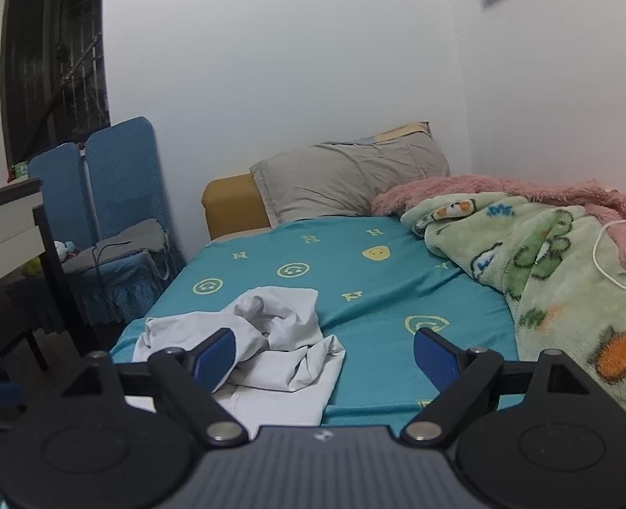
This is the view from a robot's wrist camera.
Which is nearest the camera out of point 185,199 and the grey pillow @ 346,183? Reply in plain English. Measured from the camera, the closer of point 185,199 and the grey pillow @ 346,183 is the grey pillow @ 346,183.
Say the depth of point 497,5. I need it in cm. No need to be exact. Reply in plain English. The distance from the camera to point 497,5 is 78 cm.
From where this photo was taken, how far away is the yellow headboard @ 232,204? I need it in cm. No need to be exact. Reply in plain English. By my estimate, the yellow headboard @ 232,204 is 121 cm from the camera.
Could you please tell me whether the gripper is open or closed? The gripper is open.
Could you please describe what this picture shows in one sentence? A black gripper with blue pads is in front of a bed with a teal patterned sheet, a crumpled white cloth, a pillow and fuzzy blankets, with blue-covered chairs to the left.
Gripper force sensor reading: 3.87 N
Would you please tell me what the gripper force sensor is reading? 3.87 N
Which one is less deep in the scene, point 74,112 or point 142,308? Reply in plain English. Measured from the camera, the closer of point 74,112 and point 142,308 is point 142,308.
